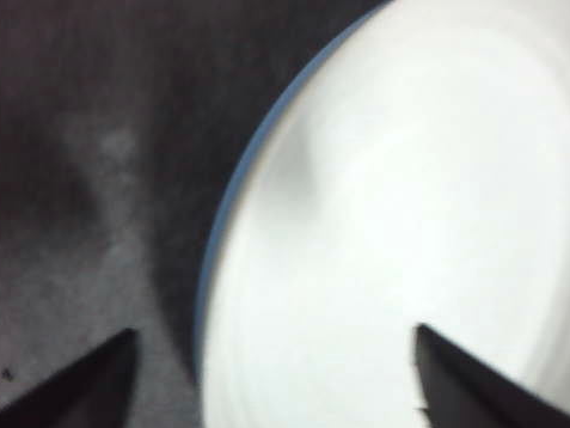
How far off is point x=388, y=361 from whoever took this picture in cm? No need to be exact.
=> 18 centimeters
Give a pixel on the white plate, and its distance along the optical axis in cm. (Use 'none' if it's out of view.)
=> x=424, y=234, 18 centimeters
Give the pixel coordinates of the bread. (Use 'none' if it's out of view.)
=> none
